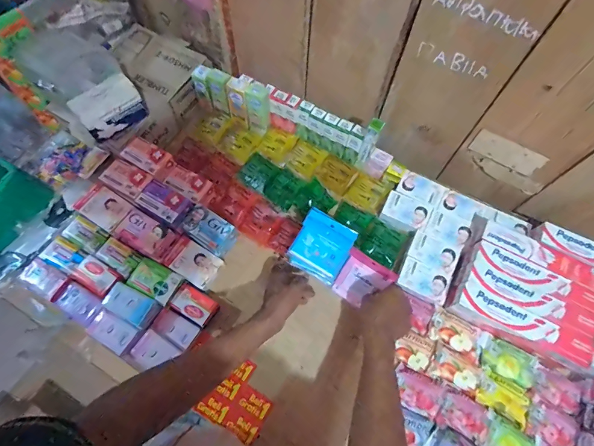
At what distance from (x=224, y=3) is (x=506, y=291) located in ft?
2.57

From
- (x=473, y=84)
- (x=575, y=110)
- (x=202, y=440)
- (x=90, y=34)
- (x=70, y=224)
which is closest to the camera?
(x=202, y=440)

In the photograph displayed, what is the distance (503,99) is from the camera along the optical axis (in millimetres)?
582

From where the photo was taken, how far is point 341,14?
640 mm

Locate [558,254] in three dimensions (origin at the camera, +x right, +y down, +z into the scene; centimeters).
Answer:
(47.9, 5.7, 62.8)

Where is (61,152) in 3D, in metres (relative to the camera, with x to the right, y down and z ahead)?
(-0.487, -0.146, 0.707)

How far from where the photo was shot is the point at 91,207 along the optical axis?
645mm

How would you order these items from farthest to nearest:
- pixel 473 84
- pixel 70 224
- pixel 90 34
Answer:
pixel 90 34, pixel 70 224, pixel 473 84

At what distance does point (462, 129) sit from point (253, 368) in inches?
23.87

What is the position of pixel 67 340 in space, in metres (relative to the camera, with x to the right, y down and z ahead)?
(-0.901, 0.461, 1.342)

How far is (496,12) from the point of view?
0.50 meters

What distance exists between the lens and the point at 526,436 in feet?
1.88

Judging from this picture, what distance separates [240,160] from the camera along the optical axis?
0.77 meters

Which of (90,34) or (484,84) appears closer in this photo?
(484,84)

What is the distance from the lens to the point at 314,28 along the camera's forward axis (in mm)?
681

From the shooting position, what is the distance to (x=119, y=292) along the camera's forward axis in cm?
60.5

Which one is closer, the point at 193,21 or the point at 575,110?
the point at 575,110

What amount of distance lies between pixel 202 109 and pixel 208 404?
0.64 metres

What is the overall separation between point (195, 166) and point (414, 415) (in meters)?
0.62

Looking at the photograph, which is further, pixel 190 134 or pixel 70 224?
pixel 190 134

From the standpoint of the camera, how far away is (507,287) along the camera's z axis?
23.84 inches

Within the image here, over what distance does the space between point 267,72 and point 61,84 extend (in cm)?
40.9

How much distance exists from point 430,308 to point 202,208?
47.3 centimetres
